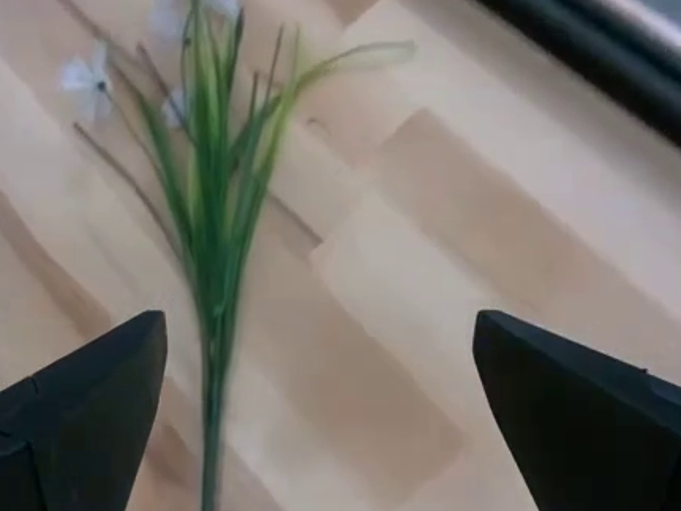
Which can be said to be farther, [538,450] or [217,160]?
[217,160]

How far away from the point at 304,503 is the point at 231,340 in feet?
0.240

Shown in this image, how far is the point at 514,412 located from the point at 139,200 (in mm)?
206

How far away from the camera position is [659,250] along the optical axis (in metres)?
0.216

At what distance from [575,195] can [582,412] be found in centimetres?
16.5

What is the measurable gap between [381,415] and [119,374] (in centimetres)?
15.2

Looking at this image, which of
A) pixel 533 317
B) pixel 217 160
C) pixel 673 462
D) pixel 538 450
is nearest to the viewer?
pixel 673 462

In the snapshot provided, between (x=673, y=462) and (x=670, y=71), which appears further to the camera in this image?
(x=670, y=71)

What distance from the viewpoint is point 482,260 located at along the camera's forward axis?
223 mm

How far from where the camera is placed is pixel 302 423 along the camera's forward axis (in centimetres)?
21.5

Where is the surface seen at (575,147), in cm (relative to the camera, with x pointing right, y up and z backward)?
(9.9, 4.6, -22.9)

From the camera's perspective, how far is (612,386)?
0.250ft

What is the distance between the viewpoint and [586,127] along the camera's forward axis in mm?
230

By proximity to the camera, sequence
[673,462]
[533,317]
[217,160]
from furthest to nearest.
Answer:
[217,160]
[533,317]
[673,462]

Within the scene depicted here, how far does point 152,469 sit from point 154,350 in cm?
15.1

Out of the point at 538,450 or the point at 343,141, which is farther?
the point at 343,141

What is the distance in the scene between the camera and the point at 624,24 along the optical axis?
0.228 meters

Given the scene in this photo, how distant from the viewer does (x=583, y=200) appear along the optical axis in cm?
22.4

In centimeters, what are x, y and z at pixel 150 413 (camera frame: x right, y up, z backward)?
(-3.6, -3.0, -9.3)

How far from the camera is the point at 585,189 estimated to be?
0.225m

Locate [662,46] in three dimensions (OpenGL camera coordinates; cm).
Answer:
(13.1, 8.6, -22.4)

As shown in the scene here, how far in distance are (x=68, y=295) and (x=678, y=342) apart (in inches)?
10.32

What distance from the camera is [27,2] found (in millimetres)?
283
